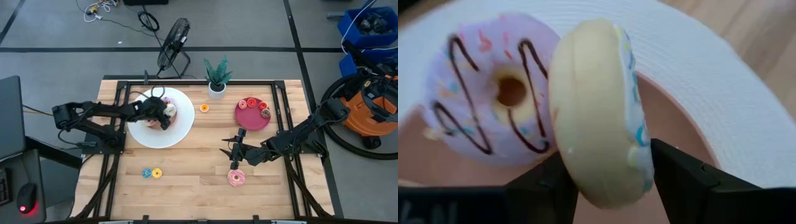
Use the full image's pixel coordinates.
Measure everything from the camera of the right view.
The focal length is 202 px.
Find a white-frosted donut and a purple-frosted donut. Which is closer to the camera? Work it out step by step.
White-frosted donut: at (600, 115), depth ≈ 6.7 cm
Purple-frosted donut: at (492, 93), depth ≈ 9.8 cm
Comparison: 6.7 < 9.8
Answer: white-frosted donut
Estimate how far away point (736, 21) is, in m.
0.188
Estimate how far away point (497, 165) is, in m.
0.101
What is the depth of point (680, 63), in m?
0.165
